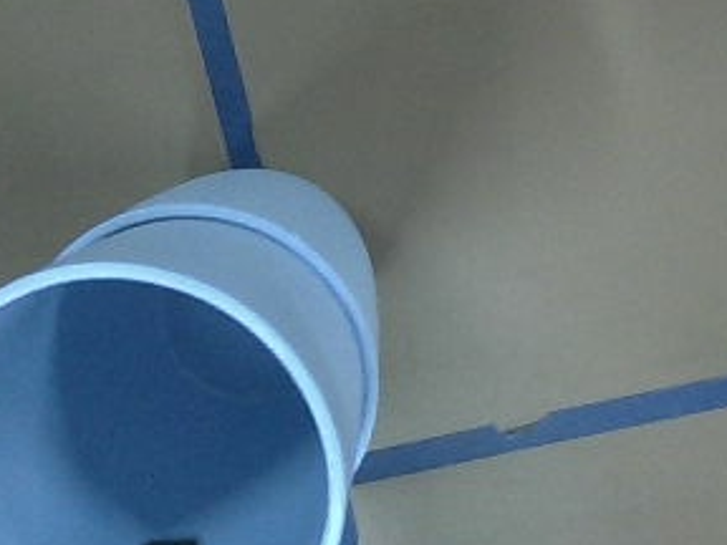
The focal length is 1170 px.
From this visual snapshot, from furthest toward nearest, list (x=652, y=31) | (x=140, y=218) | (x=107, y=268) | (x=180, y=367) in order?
(x=180, y=367) → (x=652, y=31) → (x=140, y=218) → (x=107, y=268)

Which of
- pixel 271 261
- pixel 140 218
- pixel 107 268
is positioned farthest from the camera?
pixel 140 218

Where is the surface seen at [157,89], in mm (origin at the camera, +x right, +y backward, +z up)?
(-61, -345, 54)

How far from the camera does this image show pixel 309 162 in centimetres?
34.7

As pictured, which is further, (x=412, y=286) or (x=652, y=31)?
(x=412, y=286)

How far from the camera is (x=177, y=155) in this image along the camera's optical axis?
35.0cm

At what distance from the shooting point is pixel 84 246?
25.9 cm

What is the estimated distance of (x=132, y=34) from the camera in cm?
34.2

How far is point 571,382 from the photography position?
0.356m

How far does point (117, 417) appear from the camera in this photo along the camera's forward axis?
1.019 ft

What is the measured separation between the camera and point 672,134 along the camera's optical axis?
334mm

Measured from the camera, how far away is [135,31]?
0.341m

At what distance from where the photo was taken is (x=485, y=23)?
33.1 centimetres

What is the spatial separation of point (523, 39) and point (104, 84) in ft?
0.406

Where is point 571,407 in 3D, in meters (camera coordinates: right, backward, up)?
(0.063, -0.358, -0.041)

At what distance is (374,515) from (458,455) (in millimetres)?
33

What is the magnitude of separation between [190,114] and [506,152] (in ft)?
0.307

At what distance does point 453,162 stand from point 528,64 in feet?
0.119

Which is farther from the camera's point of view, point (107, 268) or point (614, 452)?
point (614, 452)

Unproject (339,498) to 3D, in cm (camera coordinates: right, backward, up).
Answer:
(-0.4, -23.1, -4.3)

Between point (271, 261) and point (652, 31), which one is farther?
point (652, 31)

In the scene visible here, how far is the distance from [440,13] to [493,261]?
7.5 centimetres

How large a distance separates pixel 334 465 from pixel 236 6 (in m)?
0.160
